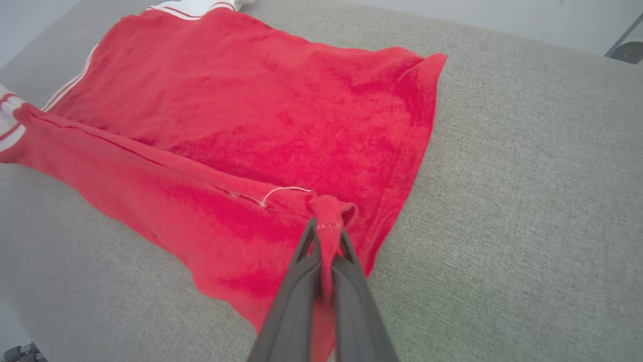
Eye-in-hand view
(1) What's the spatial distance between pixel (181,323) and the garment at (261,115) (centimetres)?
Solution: 17.4 cm
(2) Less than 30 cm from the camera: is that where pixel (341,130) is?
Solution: yes
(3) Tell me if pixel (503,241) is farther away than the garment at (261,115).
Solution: no
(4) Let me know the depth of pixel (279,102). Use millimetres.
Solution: 227 mm
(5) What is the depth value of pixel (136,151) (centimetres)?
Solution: 18.1 cm
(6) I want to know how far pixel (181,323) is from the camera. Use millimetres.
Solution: 173 mm
